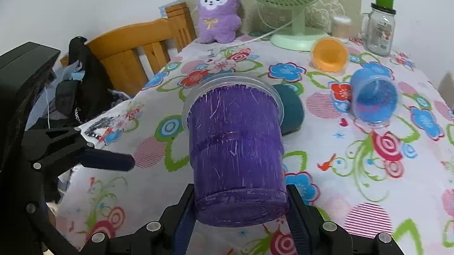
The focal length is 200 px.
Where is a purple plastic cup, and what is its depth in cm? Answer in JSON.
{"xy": [237, 151], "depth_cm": 9.7}
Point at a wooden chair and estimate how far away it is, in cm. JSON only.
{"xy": [139, 47], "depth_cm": 69.0}
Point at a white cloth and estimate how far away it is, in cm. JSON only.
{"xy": [363, 186], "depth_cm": 18.1}
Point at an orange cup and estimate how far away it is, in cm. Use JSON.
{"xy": [330, 55], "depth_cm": 33.7}
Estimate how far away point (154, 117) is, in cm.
31.9
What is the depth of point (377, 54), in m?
0.399
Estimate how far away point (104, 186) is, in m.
0.228
